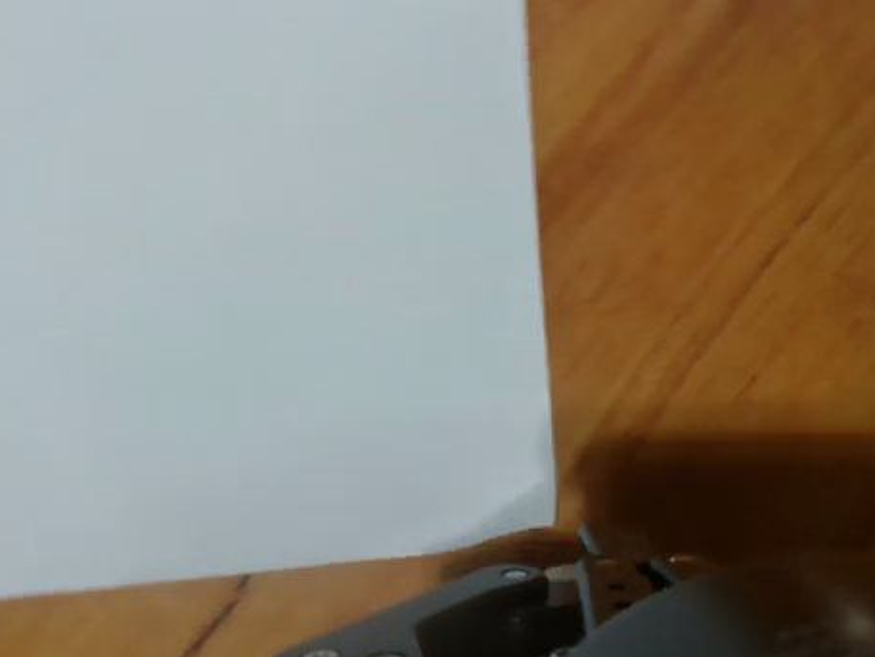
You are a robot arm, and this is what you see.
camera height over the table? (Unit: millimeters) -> 272 mm
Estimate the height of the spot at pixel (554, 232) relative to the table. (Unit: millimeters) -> 0 mm
